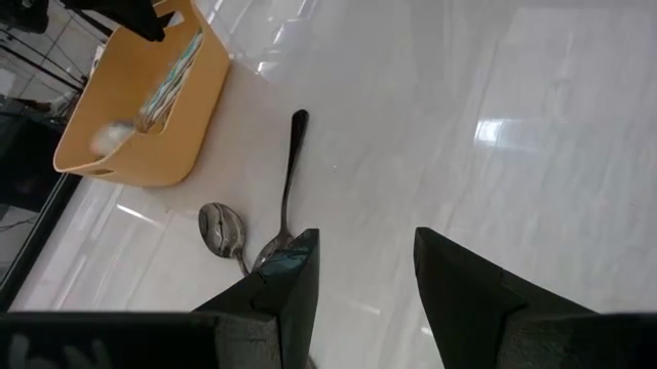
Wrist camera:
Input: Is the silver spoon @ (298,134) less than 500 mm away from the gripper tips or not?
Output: yes
